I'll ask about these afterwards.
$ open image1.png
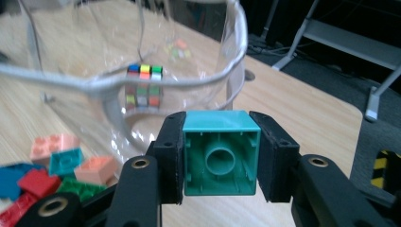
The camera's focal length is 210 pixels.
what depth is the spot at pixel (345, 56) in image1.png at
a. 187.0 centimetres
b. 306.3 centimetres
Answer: a.
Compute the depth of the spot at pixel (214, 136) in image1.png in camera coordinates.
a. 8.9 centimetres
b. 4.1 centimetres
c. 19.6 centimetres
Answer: a.
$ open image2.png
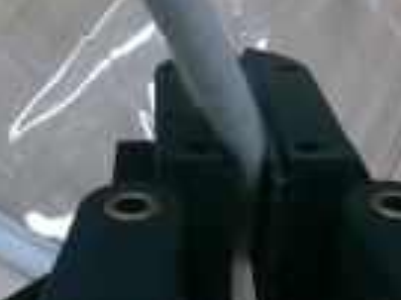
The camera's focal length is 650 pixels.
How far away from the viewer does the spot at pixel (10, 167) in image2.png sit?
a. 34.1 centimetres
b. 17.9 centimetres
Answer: b.
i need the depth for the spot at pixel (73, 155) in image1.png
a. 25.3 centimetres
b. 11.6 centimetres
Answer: a.
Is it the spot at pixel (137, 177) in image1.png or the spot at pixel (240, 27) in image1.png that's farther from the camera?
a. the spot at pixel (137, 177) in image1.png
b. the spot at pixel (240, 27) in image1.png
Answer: b.
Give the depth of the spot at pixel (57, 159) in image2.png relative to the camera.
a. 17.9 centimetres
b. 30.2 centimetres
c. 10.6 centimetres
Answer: a.
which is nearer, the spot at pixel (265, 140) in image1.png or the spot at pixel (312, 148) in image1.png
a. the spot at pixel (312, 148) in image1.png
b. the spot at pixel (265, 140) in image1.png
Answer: b.
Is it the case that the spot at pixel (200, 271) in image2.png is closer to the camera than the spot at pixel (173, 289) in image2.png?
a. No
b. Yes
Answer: a.
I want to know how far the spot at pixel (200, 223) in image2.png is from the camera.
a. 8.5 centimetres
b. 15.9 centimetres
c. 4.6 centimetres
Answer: a.
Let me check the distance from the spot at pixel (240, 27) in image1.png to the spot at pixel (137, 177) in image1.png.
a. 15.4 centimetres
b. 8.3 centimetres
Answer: a.
